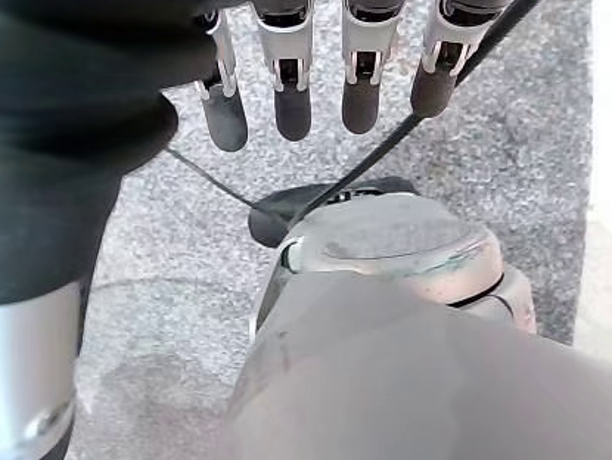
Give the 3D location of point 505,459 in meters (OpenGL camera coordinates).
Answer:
(0.043, -0.049, -0.099)

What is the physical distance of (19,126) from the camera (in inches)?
1.82

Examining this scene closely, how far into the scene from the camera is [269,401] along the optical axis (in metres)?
0.138

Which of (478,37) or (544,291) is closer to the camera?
(478,37)

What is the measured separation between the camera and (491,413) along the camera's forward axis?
0.112 meters

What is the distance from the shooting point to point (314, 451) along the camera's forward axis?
0.112m

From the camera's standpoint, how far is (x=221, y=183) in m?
0.552

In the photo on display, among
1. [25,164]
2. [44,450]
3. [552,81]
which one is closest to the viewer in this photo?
[25,164]

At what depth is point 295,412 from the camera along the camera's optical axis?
0.129m

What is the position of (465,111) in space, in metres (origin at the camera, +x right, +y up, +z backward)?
(0.178, 0.132, -0.522)

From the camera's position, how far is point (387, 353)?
141 mm

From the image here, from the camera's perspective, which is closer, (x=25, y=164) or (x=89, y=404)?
(x=25, y=164)

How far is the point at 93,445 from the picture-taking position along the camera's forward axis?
0.648 m

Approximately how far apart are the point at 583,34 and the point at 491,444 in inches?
21.21

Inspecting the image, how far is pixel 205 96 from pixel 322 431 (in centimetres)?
11.1

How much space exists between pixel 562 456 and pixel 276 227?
0.444 meters

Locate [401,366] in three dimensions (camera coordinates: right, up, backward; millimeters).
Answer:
(28, -40, -134)

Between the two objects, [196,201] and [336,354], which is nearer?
[336,354]

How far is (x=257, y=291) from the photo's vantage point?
56.8 centimetres

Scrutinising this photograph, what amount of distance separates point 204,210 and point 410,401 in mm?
465

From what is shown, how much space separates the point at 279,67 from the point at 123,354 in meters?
0.556

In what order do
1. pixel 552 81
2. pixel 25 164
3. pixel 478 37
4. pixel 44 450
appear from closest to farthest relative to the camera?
1. pixel 25 164
2. pixel 44 450
3. pixel 478 37
4. pixel 552 81

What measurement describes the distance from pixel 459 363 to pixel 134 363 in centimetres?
56.4
